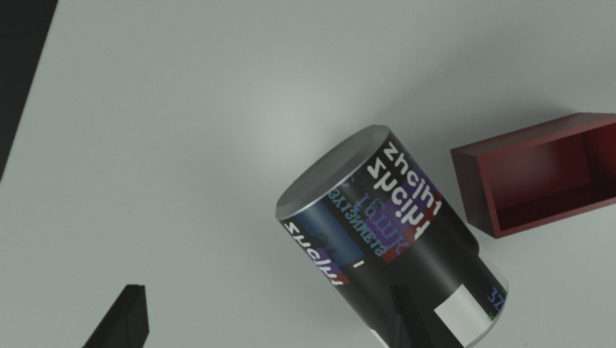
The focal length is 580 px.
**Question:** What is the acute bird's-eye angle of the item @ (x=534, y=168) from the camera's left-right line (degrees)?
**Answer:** 16°.

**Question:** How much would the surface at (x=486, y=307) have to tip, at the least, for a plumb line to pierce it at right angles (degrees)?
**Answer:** 27°.

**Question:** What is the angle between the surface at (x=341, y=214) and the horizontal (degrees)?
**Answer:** 13°.

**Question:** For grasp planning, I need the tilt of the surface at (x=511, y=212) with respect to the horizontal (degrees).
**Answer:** 90°.

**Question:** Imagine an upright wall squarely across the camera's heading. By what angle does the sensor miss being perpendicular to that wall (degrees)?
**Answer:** 9°.

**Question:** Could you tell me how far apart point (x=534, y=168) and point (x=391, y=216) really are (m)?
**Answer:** 0.12 metres.

